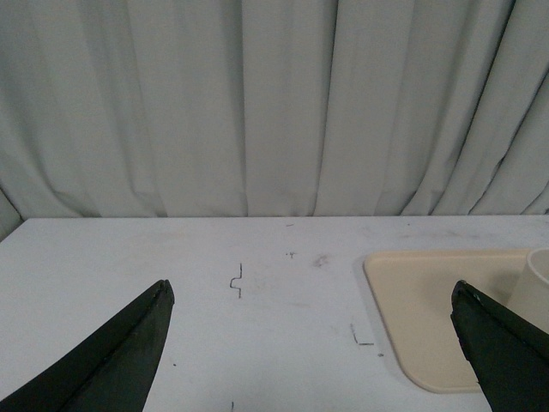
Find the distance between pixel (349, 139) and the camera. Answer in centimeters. 51.4
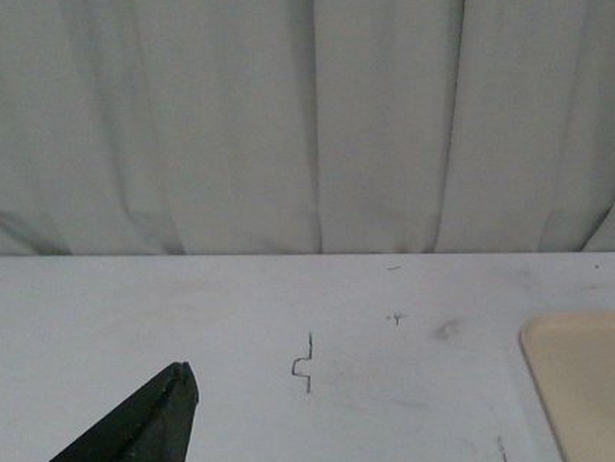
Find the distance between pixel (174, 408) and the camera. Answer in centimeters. 9.3
